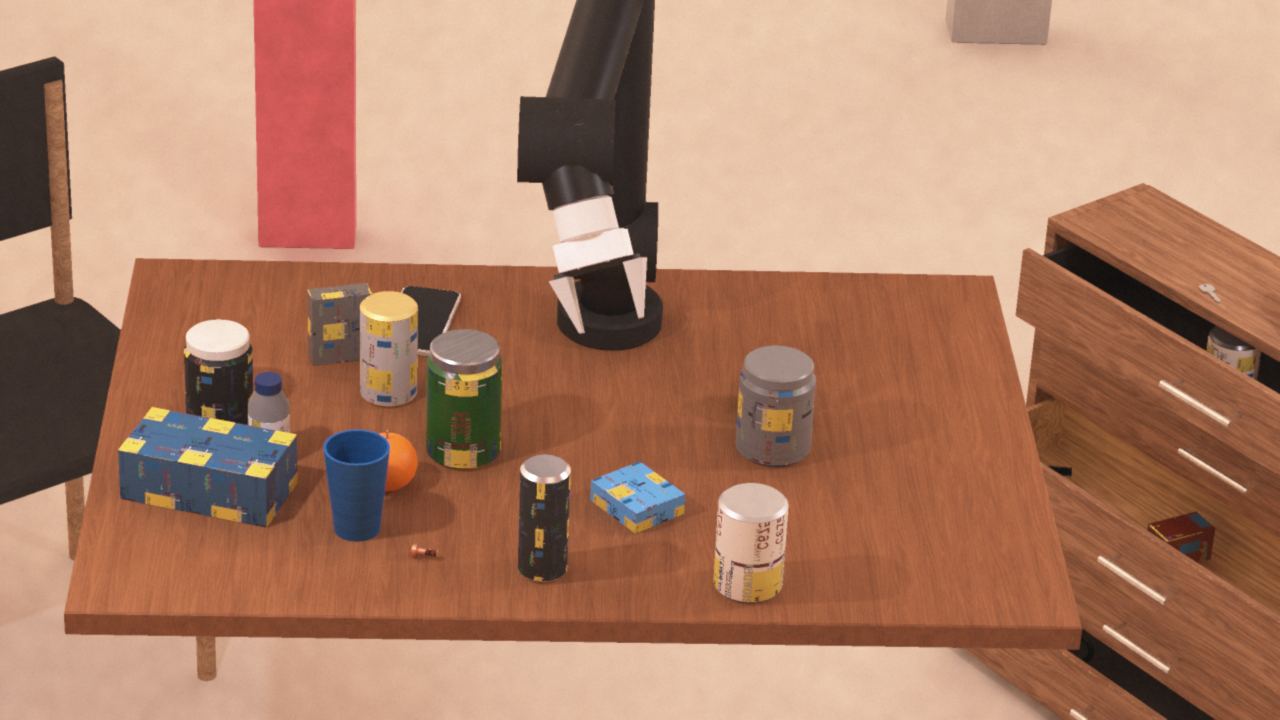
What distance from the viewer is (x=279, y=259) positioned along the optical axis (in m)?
6.00

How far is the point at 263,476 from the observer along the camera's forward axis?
3.58 meters

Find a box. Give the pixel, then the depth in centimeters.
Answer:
(335,323), 389.0 centimeters

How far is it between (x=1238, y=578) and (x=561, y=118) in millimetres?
1561

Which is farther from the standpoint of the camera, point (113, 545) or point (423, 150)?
point (423, 150)

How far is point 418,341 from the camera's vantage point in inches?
155.65

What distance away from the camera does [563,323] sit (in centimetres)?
398.4

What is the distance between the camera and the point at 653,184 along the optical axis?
6.30 metres

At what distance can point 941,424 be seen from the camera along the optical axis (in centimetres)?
385.7

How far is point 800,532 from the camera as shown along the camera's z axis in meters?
3.65

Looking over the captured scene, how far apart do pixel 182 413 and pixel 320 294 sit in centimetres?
27.0

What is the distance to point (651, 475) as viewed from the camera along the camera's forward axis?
12.095 feet

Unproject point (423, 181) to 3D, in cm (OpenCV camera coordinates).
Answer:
(-41.0, -33.8, 627.6)

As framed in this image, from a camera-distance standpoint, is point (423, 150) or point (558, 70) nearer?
point (558, 70)

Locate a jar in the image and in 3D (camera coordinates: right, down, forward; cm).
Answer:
[218,371], at (-47.4, 1.3, 372.7)

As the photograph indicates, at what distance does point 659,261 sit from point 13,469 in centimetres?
179.2

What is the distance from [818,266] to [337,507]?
258.2 centimetres

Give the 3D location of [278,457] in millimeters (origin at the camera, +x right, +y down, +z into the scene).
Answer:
(-394, 106, 3617)

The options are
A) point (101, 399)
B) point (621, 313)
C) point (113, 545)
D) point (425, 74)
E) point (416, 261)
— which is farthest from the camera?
point (425, 74)
